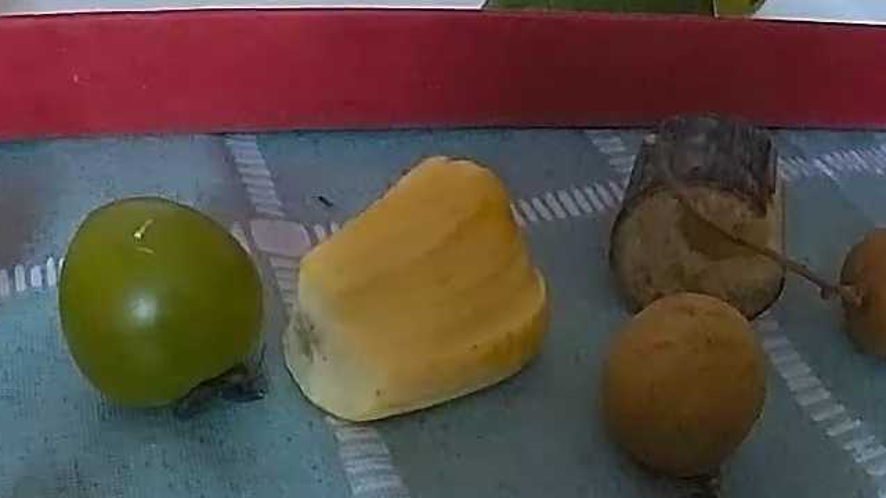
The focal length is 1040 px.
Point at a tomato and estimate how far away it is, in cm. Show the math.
Location: (161, 300)
Opposite edges: (59, 328), (259, 269)
Span in the image = √((259 − 59)² + (328 − 269)²) = 209 px
True span ≈ 3.5 cm
Depth = focal length × true span / span in the image = 1040 × 3.5 / 209 = 17.4 cm
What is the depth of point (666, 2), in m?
0.256
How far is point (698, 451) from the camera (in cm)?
15.9
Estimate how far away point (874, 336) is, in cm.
18.7
